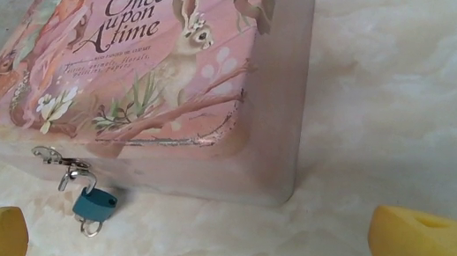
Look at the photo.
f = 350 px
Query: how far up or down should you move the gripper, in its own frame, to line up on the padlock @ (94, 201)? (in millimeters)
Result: 92mm down
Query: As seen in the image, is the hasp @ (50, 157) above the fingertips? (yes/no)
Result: yes
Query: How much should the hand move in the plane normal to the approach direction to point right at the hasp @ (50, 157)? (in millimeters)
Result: 84mm to the left, 48mm down
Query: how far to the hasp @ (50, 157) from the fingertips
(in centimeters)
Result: around 13.7cm
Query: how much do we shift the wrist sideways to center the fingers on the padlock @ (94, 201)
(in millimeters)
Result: 67mm to the left
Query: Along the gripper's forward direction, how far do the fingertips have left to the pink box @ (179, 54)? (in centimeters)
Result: around 9.4cm
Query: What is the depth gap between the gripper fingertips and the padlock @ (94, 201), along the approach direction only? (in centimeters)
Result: around 10.6cm
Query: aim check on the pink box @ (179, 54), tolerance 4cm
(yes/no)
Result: yes
